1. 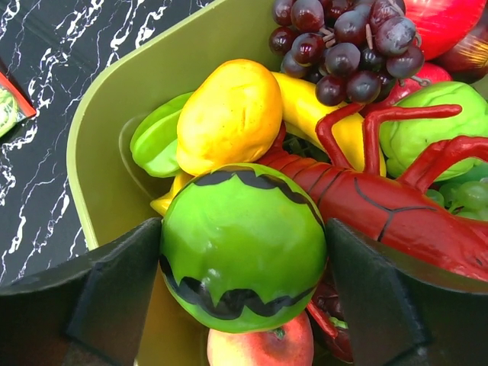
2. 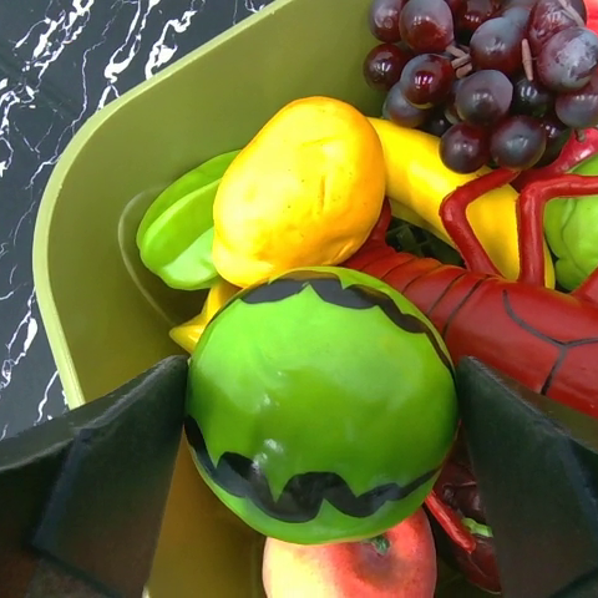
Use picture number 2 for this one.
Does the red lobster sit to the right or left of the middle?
right
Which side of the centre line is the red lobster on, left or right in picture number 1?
right
